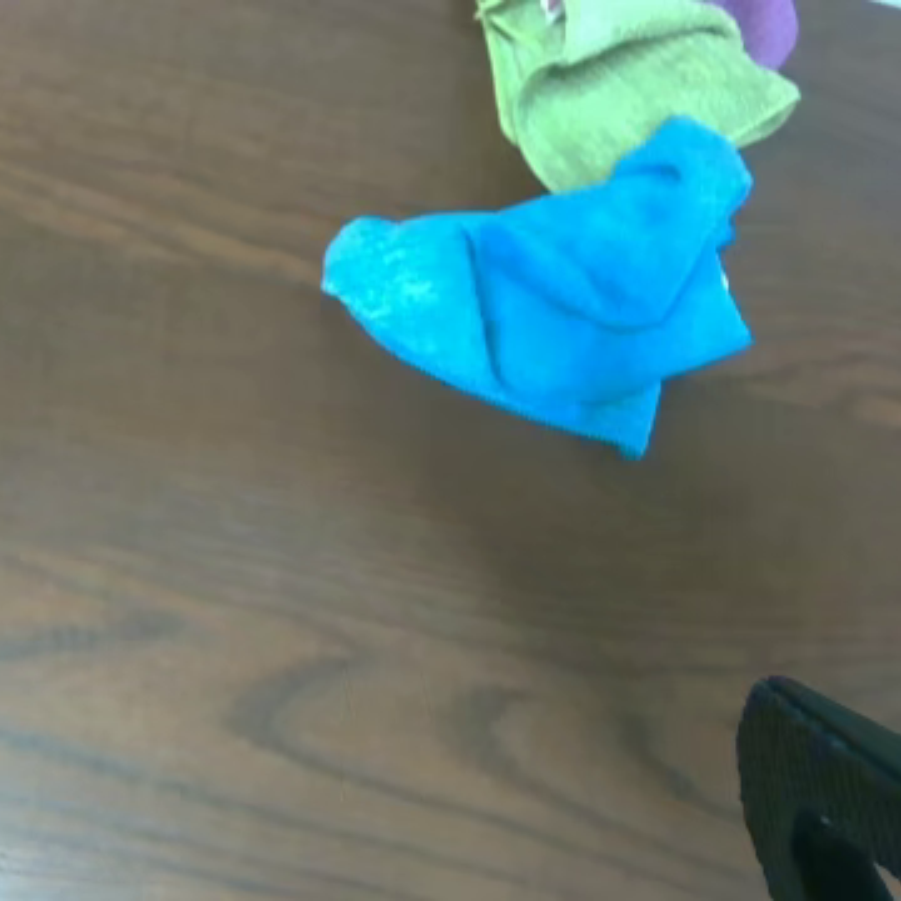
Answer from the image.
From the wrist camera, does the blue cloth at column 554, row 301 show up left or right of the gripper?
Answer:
Right
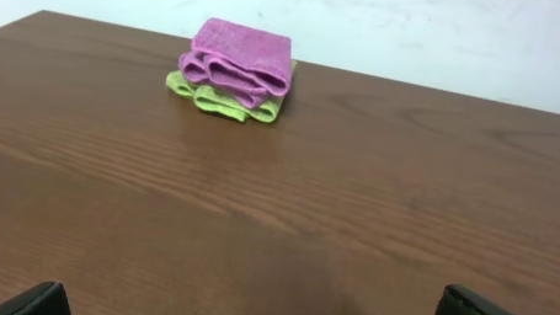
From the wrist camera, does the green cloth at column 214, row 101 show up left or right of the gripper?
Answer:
Left
